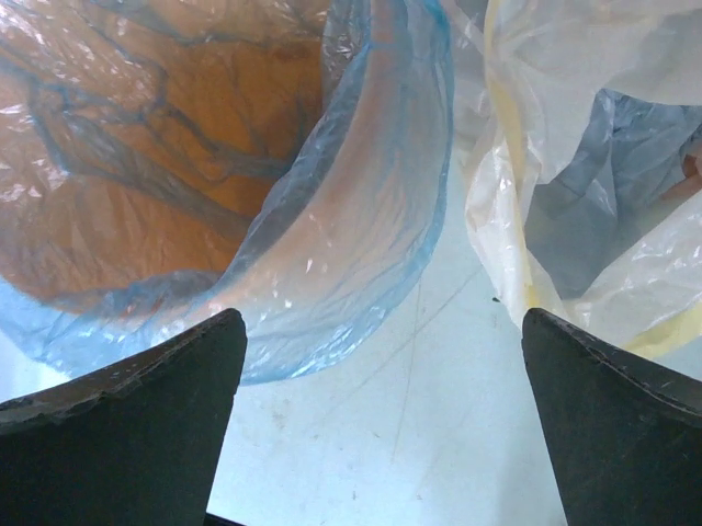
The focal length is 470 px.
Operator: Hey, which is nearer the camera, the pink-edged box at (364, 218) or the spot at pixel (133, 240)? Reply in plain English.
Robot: I can't answer that: there isn't a pink-edged box in the photo.
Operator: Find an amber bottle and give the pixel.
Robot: I don't see any amber bottle in this image.
Operator: Of the two, the spot at pixel (332, 340) and the spot at pixel (690, 489), which is closest to the camera? Reply in plain English.
Robot: Should be the spot at pixel (690, 489).
Operator: What depth does the camera see the spot at pixel (179, 477) at (inches)? Reply in plain English.
Robot: That's 4.2 inches.
